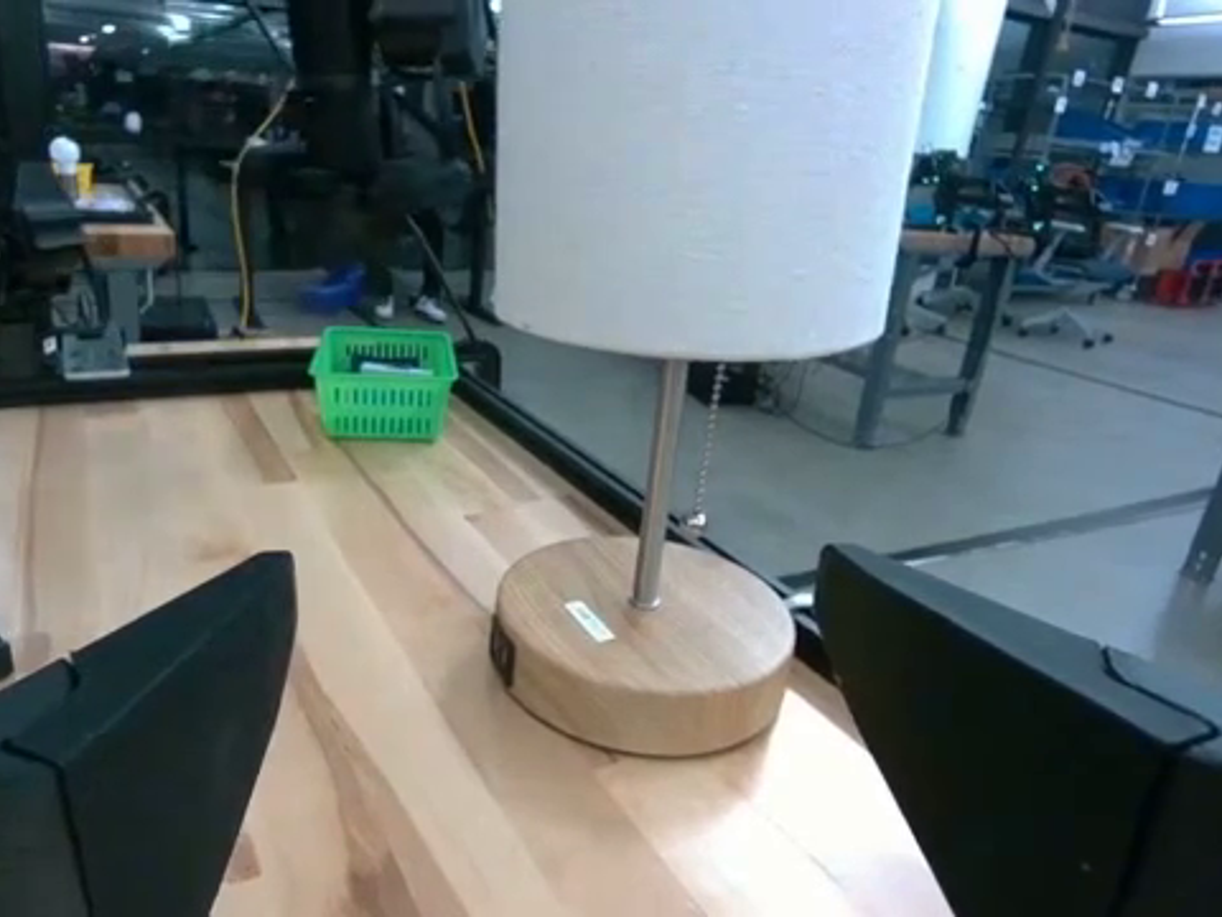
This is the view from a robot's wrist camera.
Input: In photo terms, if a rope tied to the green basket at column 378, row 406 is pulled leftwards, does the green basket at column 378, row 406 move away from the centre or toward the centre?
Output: away from the centre
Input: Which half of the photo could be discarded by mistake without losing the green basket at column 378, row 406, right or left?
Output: right
